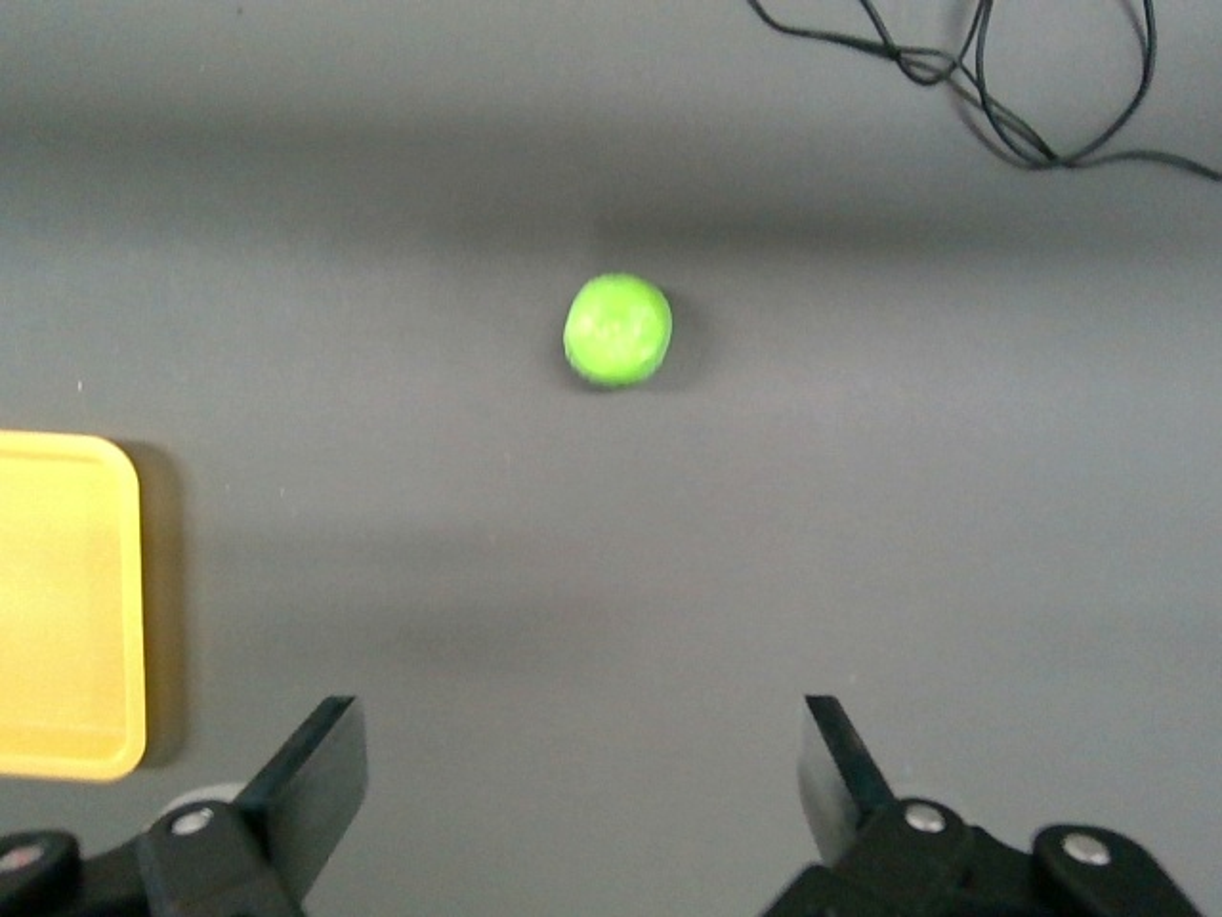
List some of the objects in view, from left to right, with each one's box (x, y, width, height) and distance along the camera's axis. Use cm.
1. yellow plastic tray: [0, 432, 145, 349]; 58.1 cm
2. green ball: [563, 273, 109, 115]; 46.0 cm

